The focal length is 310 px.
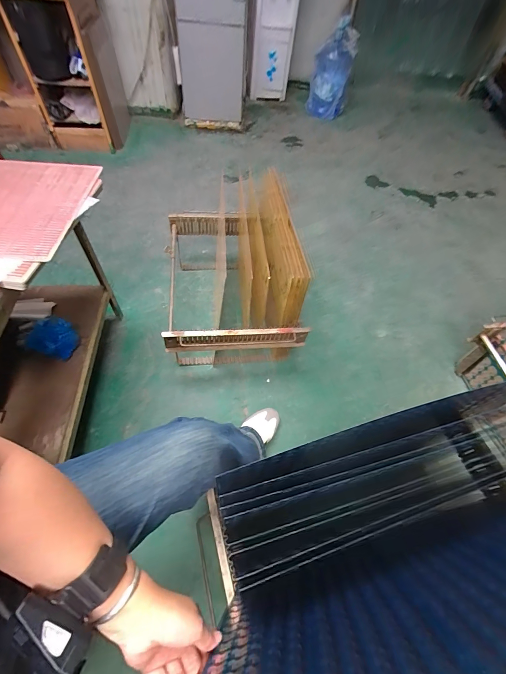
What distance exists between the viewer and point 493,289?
1.243 metres

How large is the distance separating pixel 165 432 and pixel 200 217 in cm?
87.3

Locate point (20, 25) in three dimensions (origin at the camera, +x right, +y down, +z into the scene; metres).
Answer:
(-0.821, -1.101, 1.087)

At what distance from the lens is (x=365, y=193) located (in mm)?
1684

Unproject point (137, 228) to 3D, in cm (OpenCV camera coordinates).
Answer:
(-54.1, -51.2, 144.9)

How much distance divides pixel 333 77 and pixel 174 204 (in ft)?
5.706

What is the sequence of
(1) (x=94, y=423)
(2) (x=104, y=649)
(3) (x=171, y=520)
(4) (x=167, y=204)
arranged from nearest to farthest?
(2) (x=104, y=649) → (3) (x=171, y=520) → (1) (x=94, y=423) → (4) (x=167, y=204)

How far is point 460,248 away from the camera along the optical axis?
1439 mm

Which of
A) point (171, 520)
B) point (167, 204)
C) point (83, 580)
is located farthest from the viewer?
point (167, 204)

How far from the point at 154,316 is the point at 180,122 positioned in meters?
1.337

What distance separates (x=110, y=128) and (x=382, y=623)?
1972 mm

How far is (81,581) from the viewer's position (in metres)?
0.285

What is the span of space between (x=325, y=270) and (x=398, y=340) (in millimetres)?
411

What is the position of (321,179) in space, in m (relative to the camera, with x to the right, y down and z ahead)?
(0.379, -0.868, 1.695)

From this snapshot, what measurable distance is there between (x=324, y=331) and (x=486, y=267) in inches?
32.79

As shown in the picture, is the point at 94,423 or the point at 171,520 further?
the point at 94,423

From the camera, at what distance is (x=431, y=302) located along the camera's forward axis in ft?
4.100

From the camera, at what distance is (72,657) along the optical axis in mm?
252

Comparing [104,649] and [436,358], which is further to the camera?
[436,358]

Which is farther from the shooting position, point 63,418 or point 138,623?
point 63,418

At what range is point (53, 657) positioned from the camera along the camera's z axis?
0.811 ft

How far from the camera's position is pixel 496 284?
1257 millimetres

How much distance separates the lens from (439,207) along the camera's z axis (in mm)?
1678
